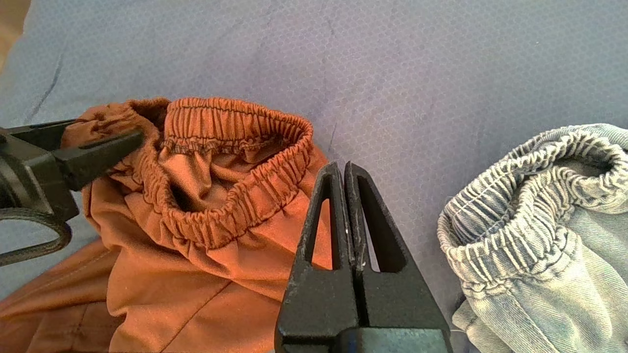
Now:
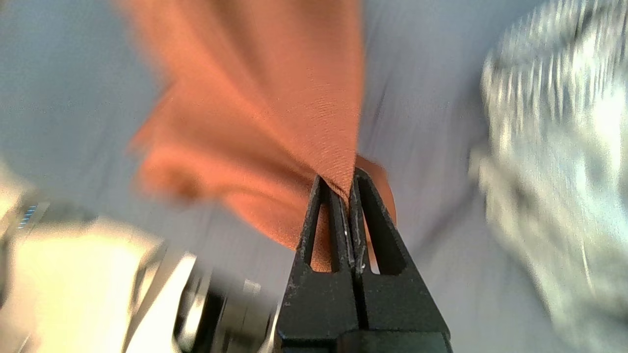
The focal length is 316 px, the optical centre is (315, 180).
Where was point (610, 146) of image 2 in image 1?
[598, 314]
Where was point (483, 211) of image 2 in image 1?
out of view
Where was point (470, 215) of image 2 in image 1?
out of view
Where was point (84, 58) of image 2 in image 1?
[24, 276]
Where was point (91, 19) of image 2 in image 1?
[38, 236]
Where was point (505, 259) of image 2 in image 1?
out of view
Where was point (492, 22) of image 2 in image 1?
[436, 188]
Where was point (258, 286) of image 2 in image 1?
out of view
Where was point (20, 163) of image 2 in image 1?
out of view
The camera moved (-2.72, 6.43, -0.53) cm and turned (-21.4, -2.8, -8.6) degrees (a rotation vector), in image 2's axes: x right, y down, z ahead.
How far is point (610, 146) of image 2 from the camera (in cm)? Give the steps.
In image 1: (598, 314)
Lens distortion: small
With the camera's turn undone = (598, 314) rotated by (21.4, 2.8, 8.6) degrees = (582, 230)
Shift in y = 230 − 146 = 84 px
Pixels from centre = 230 − 180 = 50 px
Depth = (focal length × move down − pixels from centre × move ahead) / shift = (316 × 6.43 − 50 × (-0.53)) / 84 = (2031.88 − (-26.5)) / 84 = 2058.38 / 84 = 24.5 cm
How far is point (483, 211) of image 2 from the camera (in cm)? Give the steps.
In image 1: out of view, so can't triangulate
Depth ≈ 32.4 cm
